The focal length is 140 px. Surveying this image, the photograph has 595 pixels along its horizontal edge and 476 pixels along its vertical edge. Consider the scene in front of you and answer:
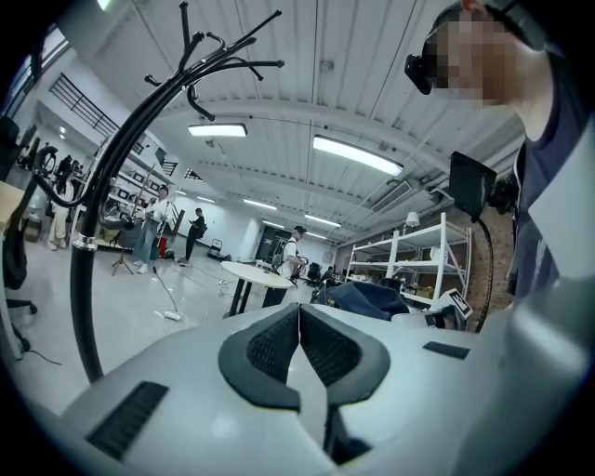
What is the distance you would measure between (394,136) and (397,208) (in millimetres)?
1573

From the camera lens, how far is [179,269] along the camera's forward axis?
100.05 inches

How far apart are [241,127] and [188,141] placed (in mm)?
2107

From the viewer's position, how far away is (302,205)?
4453mm

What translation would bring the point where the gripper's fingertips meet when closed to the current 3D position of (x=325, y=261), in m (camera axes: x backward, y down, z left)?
(-4.747, 0.851, -0.995)

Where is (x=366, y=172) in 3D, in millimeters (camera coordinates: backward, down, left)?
(-2201, -1128, -1221)

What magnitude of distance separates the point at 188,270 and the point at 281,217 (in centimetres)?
325.4

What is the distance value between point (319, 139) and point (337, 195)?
1.819m

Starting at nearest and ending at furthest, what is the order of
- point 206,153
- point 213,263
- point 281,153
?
point 281,153
point 206,153
point 213,263

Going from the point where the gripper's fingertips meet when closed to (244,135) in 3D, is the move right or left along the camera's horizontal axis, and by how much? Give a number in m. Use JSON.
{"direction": "left", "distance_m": 0.748}

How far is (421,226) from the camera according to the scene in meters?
2.132

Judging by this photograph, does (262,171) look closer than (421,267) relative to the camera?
No

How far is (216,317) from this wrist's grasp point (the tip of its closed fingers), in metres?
2.060

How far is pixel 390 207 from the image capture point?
8.064 ft

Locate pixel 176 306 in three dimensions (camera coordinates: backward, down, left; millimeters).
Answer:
(-1342, 896, 1546)

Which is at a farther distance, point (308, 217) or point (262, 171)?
point (308, 217)

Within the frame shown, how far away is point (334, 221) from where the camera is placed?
4.262 m

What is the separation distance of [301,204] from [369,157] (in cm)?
292.5

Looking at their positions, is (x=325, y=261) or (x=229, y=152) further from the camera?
(x=325, y=261)

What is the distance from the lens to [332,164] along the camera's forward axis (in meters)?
2.312

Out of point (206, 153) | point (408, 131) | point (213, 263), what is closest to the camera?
point (408, 131)

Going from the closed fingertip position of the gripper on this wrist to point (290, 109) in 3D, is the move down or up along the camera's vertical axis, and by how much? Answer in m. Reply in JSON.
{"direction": "up", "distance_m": 1.573}

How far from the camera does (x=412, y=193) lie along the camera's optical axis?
187.0 centimetres

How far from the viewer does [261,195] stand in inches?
178.81

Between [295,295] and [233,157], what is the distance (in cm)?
395.2

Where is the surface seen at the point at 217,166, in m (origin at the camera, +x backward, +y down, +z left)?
(-3.284, -1.894, 2.190)

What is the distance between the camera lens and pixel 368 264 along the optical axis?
8.960 feet
